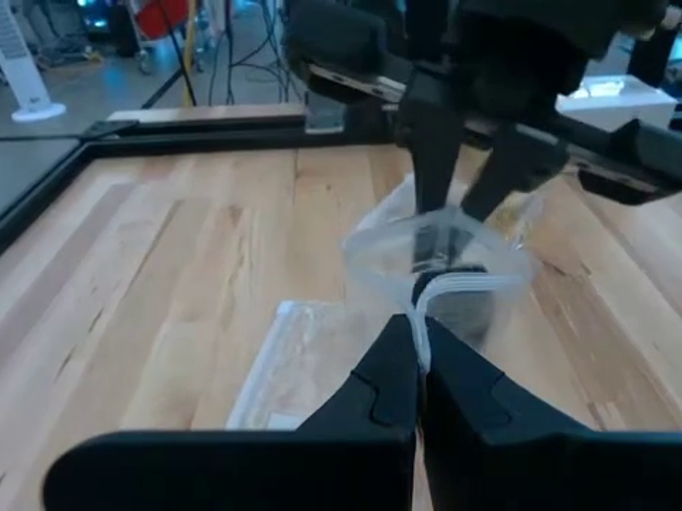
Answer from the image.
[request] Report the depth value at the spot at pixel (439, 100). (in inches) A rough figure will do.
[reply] approx. 8 inches
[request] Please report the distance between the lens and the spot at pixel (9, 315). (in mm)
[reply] approx. 389 millimeters
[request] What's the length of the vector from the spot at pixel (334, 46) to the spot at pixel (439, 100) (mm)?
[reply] approx. 49 millimeters
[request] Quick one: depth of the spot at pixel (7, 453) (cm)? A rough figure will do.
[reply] approx. 29 centimeters
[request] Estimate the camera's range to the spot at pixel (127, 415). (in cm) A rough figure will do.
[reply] approx. 30 centimeters
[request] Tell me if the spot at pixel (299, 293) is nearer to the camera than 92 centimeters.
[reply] yes
